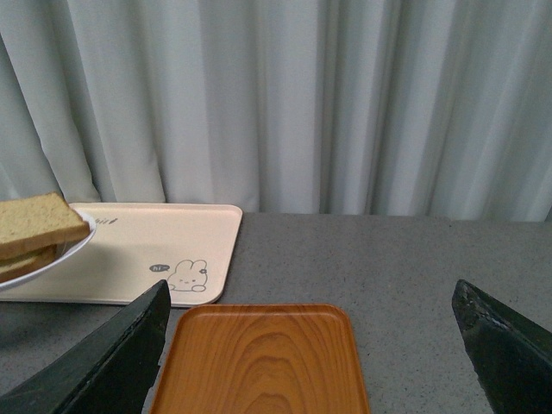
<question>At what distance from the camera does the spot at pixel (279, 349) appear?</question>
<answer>approximately 16.0 in</answer>
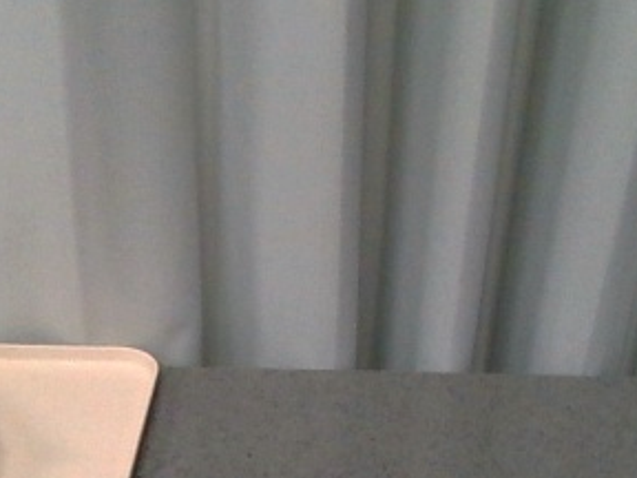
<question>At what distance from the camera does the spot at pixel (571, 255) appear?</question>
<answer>approximately 25.9 in</answer>
